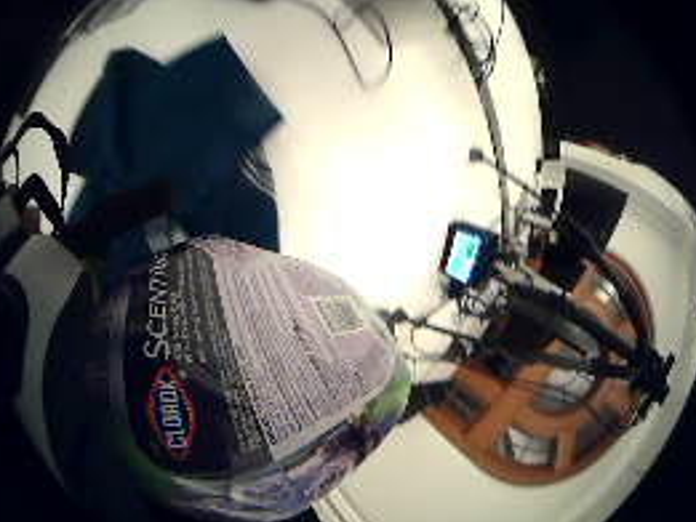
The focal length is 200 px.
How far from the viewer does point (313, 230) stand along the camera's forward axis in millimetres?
262

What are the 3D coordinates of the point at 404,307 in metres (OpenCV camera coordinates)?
(0.118, 0.098, 0.408)

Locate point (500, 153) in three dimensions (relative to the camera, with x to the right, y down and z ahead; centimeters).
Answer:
(37.1, -26.5, 37.6)

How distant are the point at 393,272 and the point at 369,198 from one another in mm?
145

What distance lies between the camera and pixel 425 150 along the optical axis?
291mm

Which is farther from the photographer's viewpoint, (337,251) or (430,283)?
(430,283)

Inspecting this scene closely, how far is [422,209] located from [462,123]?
19.4cm

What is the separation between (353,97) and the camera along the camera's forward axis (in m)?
0.212

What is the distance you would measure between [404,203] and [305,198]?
161 mm

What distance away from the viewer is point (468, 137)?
0.319m

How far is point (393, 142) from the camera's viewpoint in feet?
0.858

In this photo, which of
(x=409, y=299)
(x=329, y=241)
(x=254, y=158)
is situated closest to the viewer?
(x=254, y=158)

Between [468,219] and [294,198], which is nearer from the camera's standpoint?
[294,198]

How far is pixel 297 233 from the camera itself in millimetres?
253

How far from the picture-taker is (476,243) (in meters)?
0.341

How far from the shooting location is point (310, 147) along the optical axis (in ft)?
0.724

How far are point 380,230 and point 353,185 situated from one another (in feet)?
0.278

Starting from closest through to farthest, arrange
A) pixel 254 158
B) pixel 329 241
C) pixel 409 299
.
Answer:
pixel 254 158
pixel 329 241
pixel 409 299

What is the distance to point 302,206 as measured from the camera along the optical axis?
244 mm

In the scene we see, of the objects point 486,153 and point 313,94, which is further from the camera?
point 486,153

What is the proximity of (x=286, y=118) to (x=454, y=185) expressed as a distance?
1.051 feet

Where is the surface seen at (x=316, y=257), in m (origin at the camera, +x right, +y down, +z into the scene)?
(-0.044, -0.006, 0.277)

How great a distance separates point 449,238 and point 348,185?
0.254 meters
